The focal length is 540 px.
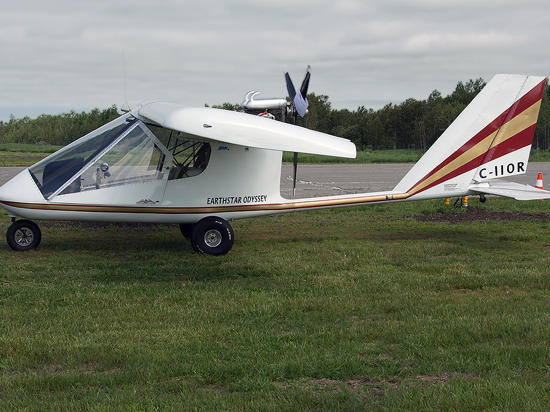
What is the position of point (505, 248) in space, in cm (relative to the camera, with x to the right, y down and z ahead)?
(408, 75, 968)

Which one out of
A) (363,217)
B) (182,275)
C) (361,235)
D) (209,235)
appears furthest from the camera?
(363,217)

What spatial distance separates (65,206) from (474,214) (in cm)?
940

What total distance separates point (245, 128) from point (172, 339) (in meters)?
3.36

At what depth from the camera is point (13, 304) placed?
6.22 metres

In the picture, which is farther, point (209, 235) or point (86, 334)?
point (209, 235)

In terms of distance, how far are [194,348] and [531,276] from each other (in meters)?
4.87

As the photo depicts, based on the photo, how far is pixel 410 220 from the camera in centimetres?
1285

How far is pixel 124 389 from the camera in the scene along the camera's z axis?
162 inches

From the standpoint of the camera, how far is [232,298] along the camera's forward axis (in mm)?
6534

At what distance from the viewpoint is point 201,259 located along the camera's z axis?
8778mm

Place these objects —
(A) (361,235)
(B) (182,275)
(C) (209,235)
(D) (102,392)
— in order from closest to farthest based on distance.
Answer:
(D) (102,392), (B) (182,275), (C) (209,235), (A) (361,235)

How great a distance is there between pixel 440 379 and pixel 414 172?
645 cm

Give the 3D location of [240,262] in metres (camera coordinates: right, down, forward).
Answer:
(-0.54, 0.89, 8.59)

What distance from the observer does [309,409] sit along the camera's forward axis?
3793mm

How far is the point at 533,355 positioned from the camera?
15.2 feet

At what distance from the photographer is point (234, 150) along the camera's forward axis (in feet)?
31.0

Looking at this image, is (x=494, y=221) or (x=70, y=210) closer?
(x=70, y=210)

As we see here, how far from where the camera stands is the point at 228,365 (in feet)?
14.8

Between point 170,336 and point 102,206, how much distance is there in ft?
14.6

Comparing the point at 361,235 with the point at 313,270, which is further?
the point at 361,235

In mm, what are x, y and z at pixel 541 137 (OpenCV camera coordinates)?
(33805, -8704, 69244)

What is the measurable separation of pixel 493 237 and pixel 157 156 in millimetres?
6617
